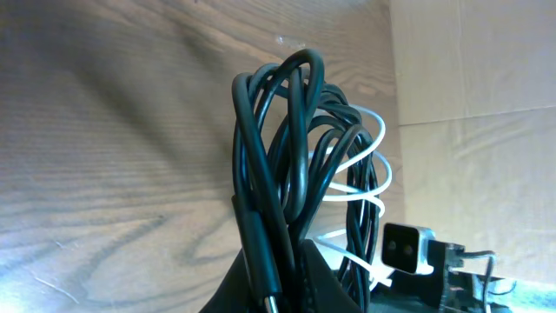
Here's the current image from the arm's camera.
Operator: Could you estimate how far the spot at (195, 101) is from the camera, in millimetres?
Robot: 304 millimetres
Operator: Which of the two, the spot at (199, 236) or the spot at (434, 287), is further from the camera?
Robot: the spot at (199, 236)
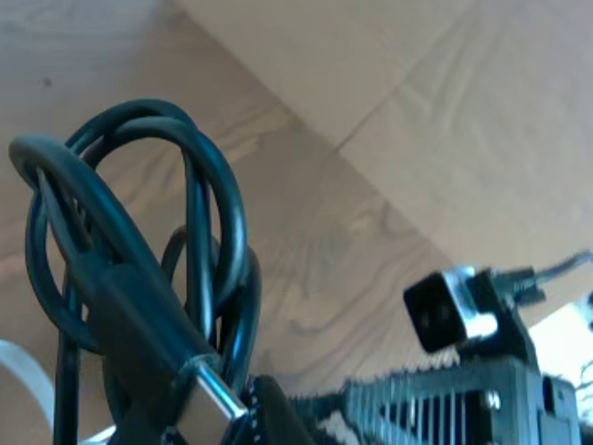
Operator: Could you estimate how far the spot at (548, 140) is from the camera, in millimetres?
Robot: 808 millimetres
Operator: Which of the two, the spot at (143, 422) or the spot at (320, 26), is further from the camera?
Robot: the spot at (320, 26)
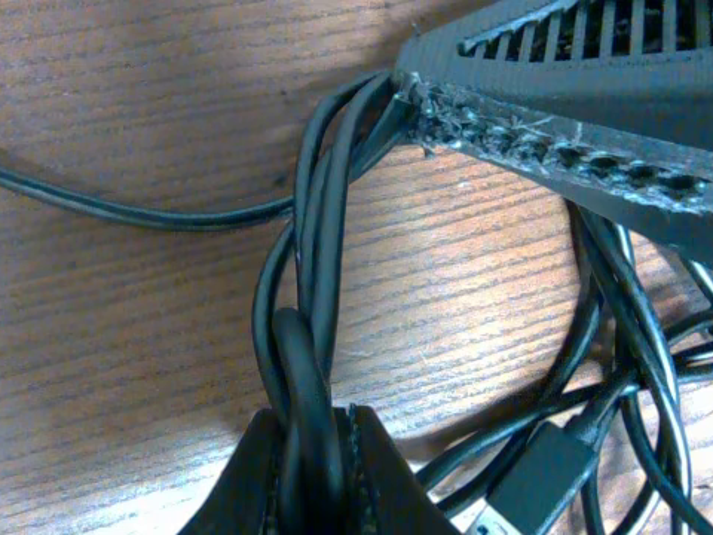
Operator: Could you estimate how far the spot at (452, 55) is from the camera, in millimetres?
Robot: 105 millimetres
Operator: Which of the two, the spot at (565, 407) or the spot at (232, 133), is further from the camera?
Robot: the spot at (565, 407)
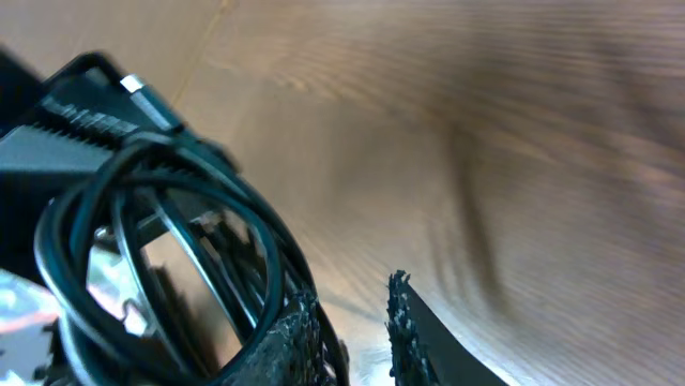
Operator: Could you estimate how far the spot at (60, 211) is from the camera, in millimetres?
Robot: 98 millimetres
